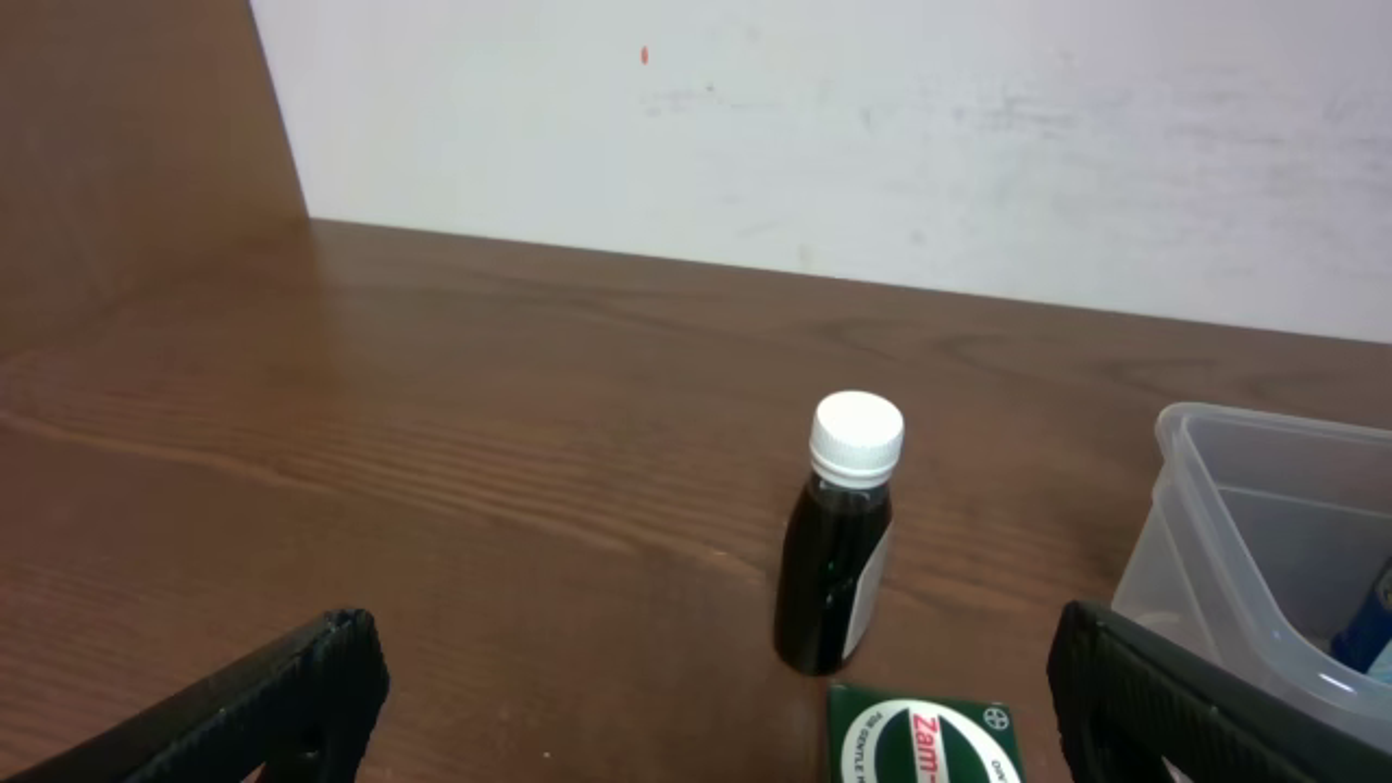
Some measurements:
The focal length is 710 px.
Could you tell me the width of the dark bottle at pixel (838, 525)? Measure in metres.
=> Looks like 0.034 metres.
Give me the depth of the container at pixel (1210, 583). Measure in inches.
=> It's about 8.3 inches away.
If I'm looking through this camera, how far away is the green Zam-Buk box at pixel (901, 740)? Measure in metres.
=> Approximately 0.227 metres.
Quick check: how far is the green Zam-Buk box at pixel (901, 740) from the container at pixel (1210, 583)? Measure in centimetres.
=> Close to 10.5 centimetres.
